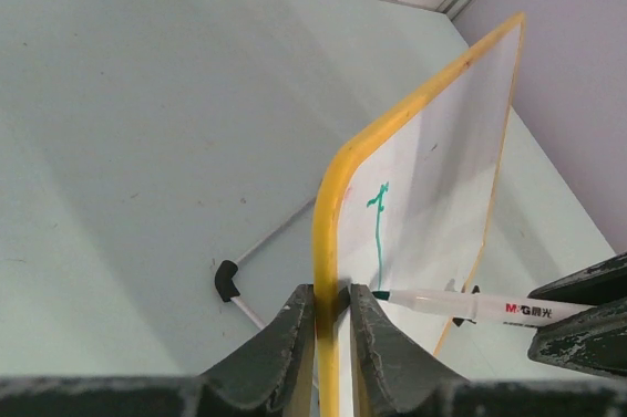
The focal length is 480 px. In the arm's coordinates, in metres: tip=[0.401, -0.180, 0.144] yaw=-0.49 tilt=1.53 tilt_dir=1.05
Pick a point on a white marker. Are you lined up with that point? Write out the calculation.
White marker: pixel (516, 311)
Going straight down, the gripper lands at: (183, 409)
Gap right in the picture: about 0.057 m
Gap up in the picture: about 0.001 m
Picture right, in the arm's axes = (cos(yaw), sin(yaw)) = (cos(-0.49), sin(-0.49)) = (0.882, -0.471)
Picture up, in the arm's axes = (-sin(yaw), cos(yaw)) = (0.471, 0.882)
Move = gap right * picture right + gap up * picture up = 0.057 * (0.882, -0.471) + 0.001 * (0.471, 0.882) = (0.051, -0.026) m
Target = tip + move = (0.401, -0.180) + (0.051, -0.026) = (0.452, -0.206) m
Distance to move = sqrt(0.051^2 + (-0.026)^2) = 0.057 m
Lined up (within 0.02 m)? 0.057 >= 0.02, so no
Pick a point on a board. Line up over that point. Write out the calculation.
Board: pixel (402, 212)
Going straight down, the gripper lands at: (183, 409)
Gap right in the picture: about 0.028 m
Gap up in the picture: about 0.042 m
Picture right, in the arm's axes = (cos(yaw), sin(yaw)) = (cos(-0.49), sin(-0.49)) = (0.882, -0.471)
Picture up, in the arm's axes = (-sin(yaw), cos(yaw)) = (0.471, 0.882)
Move = gap right * picture right + gap up * picture up = 0.028 * (0.882, -0.471) + 0.042 * (0.471, 0.882) = (0.044, 0.024) m
Target = tip + move = (0.401, -0.180) + (0.044, 0.024) = (0.445, -0.156) m
Distance to move = sqrt(0.044^2 + 0.024^2) = 0.050 m
Lined up to begin with (within 0.02 m)? 0.050 >= 0.02, so no
